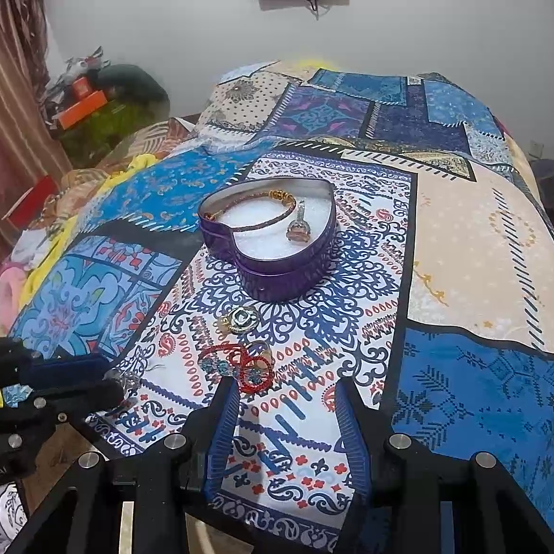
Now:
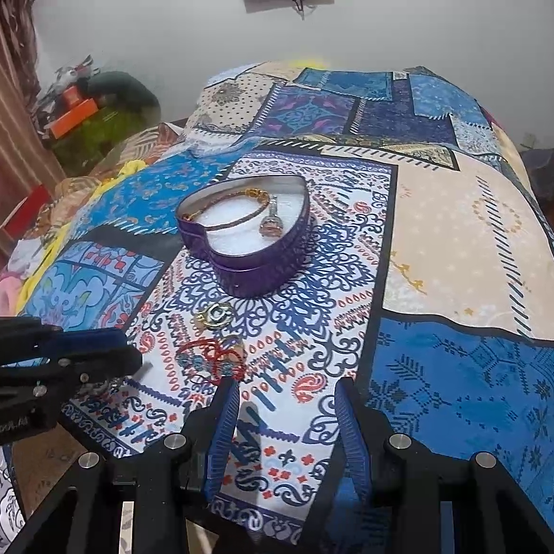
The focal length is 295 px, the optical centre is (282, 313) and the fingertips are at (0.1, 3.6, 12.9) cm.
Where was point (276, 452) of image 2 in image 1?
[308, 461]
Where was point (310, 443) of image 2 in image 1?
[342, 452]
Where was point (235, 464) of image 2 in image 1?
[267, 473]
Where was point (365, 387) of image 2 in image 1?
[393, 397]
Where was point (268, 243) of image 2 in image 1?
[297, 248]
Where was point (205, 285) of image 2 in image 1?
[228, 287]
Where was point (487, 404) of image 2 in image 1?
[505, 416]
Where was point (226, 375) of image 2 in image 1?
[252, 381]
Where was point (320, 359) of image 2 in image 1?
[349, 368]
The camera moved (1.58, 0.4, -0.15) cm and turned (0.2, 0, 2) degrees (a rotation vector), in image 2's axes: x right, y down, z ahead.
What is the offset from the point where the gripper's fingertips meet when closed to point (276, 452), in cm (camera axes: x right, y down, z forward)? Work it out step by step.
Match in image 1: (308, 461)
Lens distortion: too large to triangulate
Depth by eye ≈ 11.4 cm
Right of the camera ≈ -0.3 cm
Down from the camera ≈ 5.8 cm
From the fingertips = (right, down, depth) - fingertips = (-0.3, 5.8, 11.4) - (0.1, 3.6, 12.9) = (-0.4, 2.2, -1.5) cm
Between the fingers? maybe
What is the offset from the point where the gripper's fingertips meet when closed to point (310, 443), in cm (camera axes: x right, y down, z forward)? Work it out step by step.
Match in image 1: (342, 452)
Lens distortion: too large to triangulate
Depth by eye ≈ 11.4 cm
Right of the camera ≈ 1.2 cm
Down from the camera ≈ 5.4 cm
From the fingertips = (right, down, depth) - fingertips = (1.2, 5.4, 11.4) - (0.1, 3.6, 12.9) = (1.1, 1.8, -1.5) cm
Between the fingers? maybe
